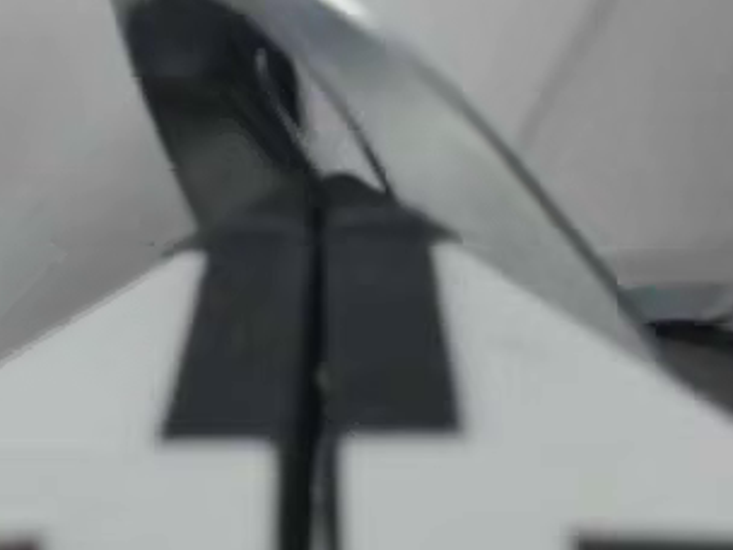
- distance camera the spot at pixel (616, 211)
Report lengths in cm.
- 55.4 cm
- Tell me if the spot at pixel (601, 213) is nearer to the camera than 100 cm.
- yes
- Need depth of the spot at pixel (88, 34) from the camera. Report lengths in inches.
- 30.6 in
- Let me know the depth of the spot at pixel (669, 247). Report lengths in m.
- 0.531 m
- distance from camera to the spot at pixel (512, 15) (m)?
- 0.582 m
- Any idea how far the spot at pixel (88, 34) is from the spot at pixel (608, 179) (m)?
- 0.333 m
